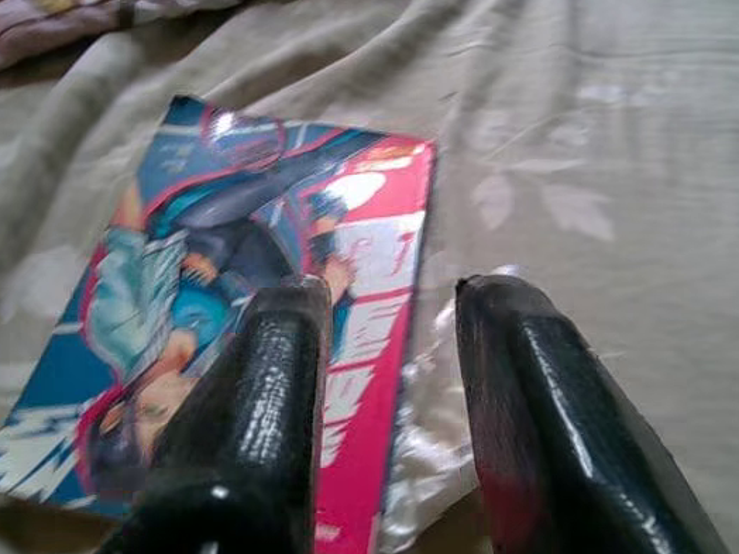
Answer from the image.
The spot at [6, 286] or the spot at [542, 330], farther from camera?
spot at [6, 286]
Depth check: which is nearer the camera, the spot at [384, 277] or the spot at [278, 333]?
spot at [278, 333]
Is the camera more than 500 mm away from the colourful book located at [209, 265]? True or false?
False
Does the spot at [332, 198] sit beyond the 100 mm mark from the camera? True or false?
True
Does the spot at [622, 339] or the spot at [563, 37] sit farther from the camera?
spot at [563, 37]
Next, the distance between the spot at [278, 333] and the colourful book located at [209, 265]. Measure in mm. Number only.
203
